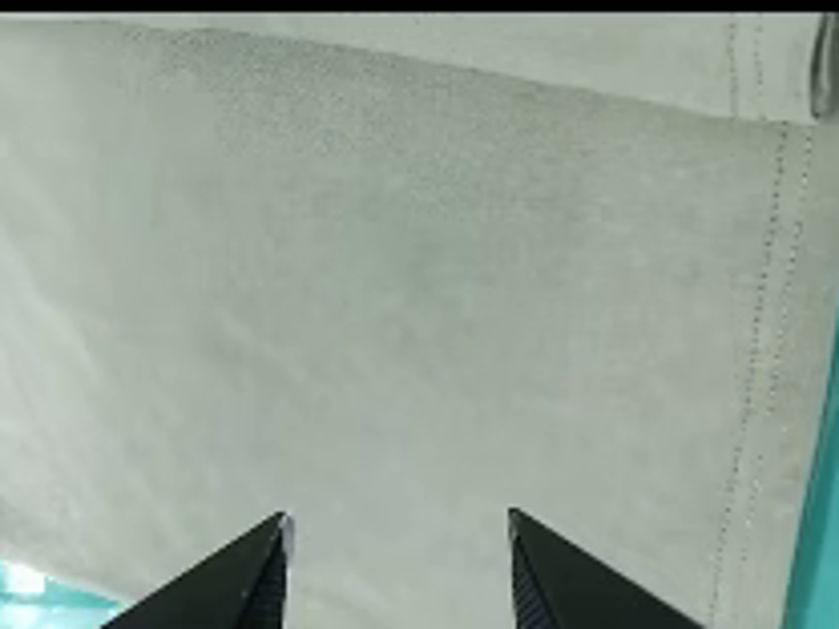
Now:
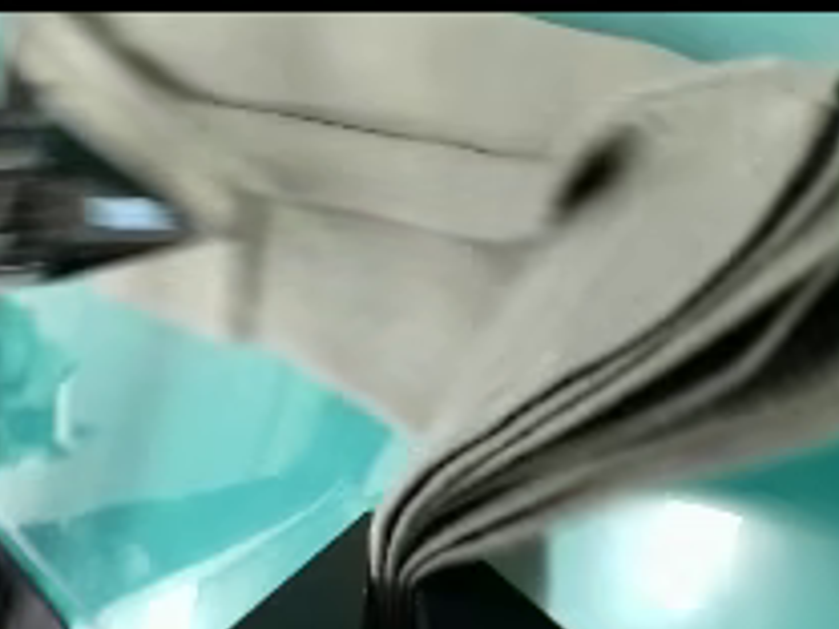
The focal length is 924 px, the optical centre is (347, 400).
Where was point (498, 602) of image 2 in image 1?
on the gripper
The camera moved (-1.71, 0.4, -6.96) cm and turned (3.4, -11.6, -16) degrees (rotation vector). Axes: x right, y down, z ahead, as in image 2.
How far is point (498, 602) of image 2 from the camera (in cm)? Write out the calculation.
Match in image 1: it moves with the camera, so can't triangulate
Estimated depth ≈ 12.8 cm
